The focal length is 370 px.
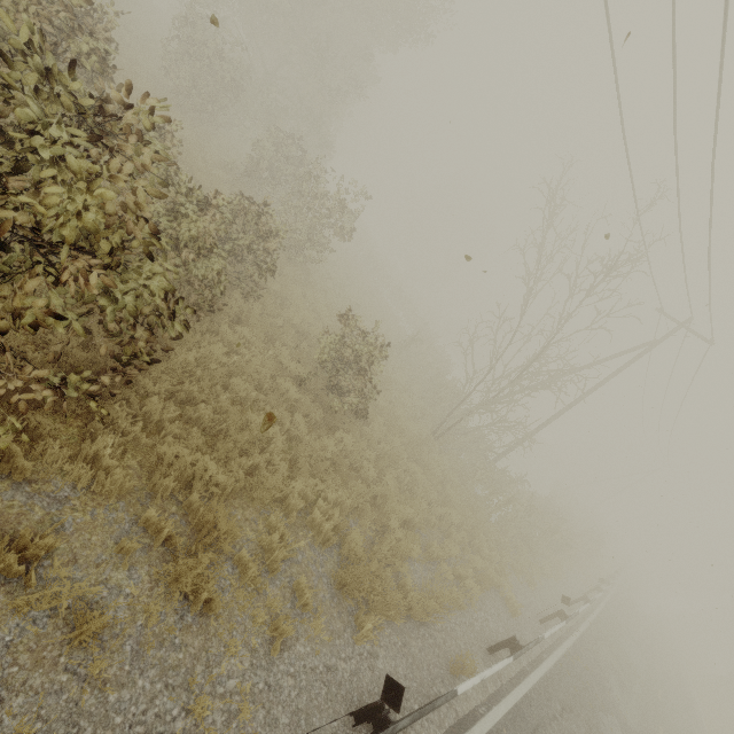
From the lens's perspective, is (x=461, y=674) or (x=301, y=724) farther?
(x=461, y=674)

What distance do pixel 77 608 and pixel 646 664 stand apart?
87.8 feet

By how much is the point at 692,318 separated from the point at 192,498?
73.5 feet

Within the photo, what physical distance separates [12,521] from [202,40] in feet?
67.8

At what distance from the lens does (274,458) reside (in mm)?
6781

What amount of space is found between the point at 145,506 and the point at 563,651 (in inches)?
527

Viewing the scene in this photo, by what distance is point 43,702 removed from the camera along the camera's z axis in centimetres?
282

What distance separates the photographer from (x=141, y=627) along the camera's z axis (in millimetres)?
3605

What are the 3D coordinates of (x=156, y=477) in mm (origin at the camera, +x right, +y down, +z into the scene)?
(-2654, 1396, 4629)

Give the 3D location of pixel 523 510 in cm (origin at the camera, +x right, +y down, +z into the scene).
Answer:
(682, 628, 1600)

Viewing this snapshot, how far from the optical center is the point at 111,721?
3041mm

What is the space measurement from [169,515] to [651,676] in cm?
2557

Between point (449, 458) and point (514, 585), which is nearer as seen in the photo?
point (514, 585)

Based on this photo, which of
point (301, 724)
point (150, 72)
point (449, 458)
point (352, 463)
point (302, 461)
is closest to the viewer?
point (301, 724)

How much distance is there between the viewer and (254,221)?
909 cm

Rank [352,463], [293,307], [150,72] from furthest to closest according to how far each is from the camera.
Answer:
[150,72]
[293,307]
[352,463]

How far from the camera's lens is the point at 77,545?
11.9 ft

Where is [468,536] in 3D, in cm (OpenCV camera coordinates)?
(319, 532, 1153)

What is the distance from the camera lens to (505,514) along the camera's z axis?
1634 centimetres

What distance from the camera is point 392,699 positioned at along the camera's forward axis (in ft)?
12.4

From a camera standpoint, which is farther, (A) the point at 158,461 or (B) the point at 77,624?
(A) the point at 158,461
